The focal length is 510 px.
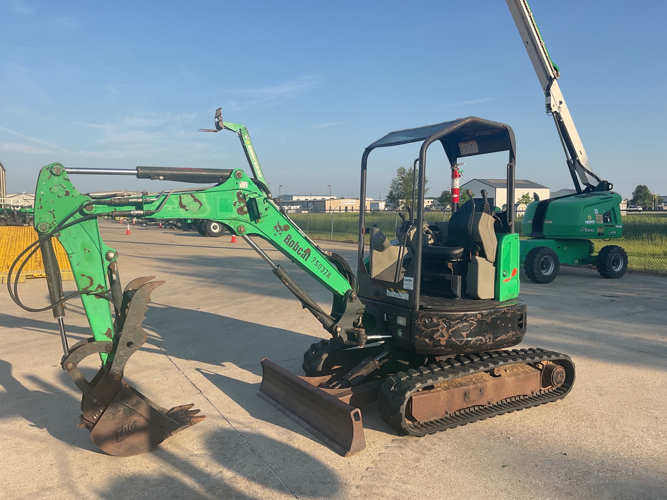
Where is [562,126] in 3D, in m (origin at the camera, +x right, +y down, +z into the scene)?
(6.49, -3.51, 14.56)

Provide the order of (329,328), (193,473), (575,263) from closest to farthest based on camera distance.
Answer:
(193,473) < (329,328) < (575,263)

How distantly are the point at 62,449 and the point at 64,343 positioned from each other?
932mm

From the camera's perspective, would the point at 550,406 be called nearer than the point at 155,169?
No

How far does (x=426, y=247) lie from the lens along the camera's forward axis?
5340 mm

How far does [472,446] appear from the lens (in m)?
4.25

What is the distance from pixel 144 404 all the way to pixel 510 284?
3.66 metres

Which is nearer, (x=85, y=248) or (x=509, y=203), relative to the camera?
(x=85, y=248)

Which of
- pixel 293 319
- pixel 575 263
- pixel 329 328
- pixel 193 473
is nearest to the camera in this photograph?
pixel 193 473

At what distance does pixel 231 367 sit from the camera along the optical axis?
20.7 feet

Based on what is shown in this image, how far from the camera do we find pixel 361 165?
5.88m

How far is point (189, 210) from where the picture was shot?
164 inches

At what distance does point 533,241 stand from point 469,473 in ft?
33.4

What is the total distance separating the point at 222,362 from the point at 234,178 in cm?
303

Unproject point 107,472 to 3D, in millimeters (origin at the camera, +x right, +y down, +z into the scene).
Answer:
(-1702, 1677, 3865)

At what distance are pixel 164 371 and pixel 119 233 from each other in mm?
33020

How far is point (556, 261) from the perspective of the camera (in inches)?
497

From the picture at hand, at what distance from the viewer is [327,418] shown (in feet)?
14.4

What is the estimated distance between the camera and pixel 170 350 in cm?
713

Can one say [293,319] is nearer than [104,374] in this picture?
No

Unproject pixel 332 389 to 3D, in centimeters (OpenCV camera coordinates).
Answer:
(-1, 133, 489)

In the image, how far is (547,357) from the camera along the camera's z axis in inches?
203

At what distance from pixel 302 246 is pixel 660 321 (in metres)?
6.97
